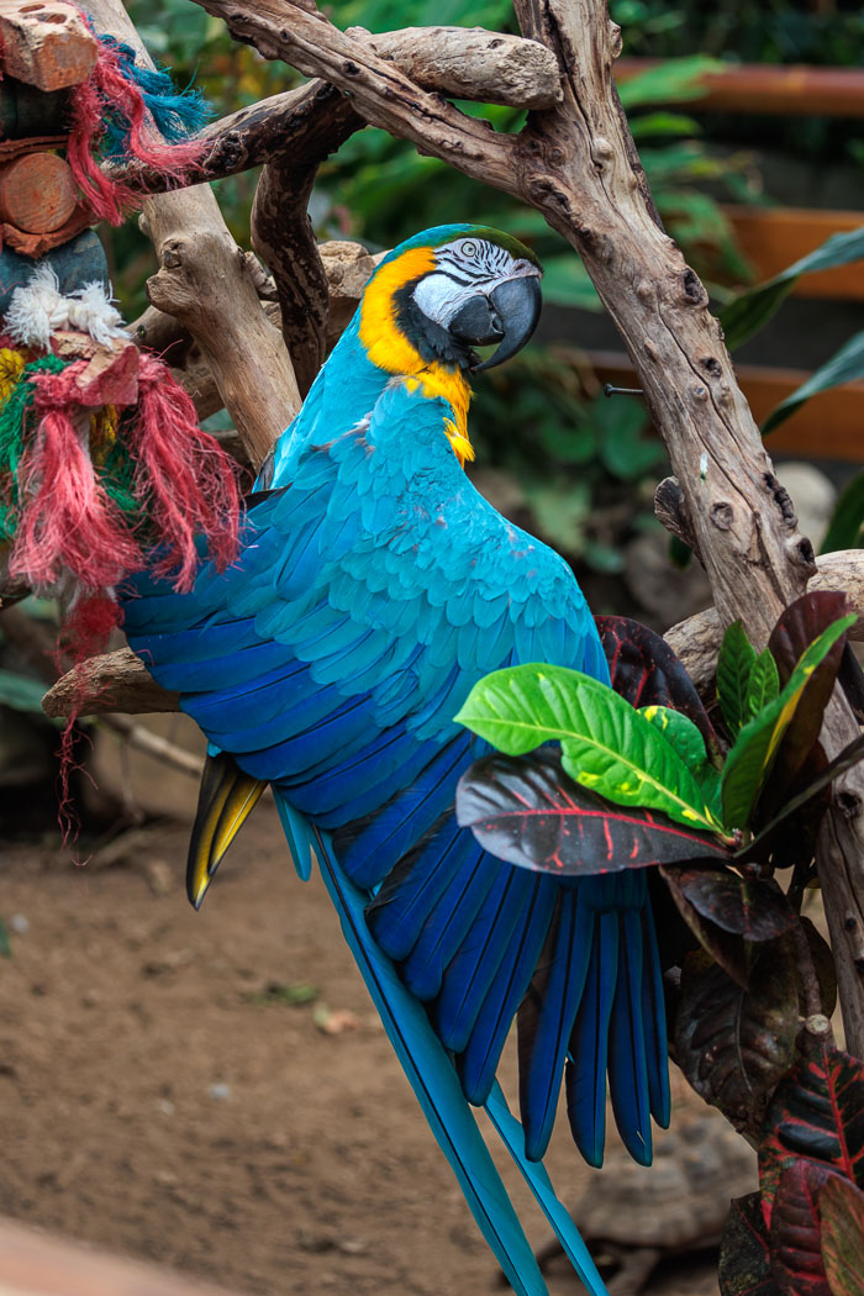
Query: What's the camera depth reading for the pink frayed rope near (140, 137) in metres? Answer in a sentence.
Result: The depth is 1.26m.
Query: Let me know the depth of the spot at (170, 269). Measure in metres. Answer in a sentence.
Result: It's roughly 1.49m from the lens.
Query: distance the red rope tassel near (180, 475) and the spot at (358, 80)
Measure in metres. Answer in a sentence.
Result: It comes to 0.32m.
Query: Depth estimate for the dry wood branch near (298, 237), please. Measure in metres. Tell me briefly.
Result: Roughly 1.49m.
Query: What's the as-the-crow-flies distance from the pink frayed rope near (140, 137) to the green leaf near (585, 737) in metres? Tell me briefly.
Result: Approximately 0.49m.
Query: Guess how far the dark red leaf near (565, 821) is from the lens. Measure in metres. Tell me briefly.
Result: Looks like 1.16m.
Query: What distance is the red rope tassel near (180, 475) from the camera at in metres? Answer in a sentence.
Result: I'd estimate 1.21m.
